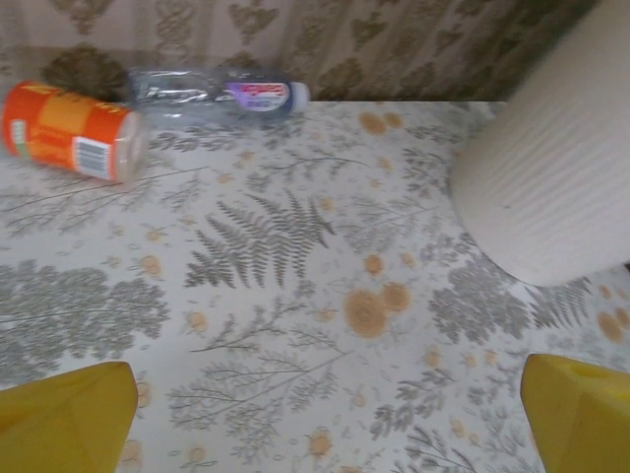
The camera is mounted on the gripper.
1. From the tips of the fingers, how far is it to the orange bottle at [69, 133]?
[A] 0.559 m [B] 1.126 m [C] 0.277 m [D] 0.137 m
[C]
